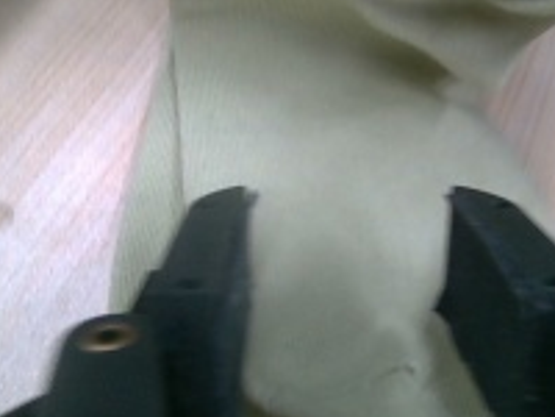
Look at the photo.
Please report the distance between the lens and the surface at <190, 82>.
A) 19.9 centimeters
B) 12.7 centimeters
B
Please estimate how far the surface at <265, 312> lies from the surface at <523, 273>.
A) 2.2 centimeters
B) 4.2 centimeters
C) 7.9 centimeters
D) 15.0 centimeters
B
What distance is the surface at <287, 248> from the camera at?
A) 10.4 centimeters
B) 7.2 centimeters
A
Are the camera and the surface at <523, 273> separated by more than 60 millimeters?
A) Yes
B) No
A
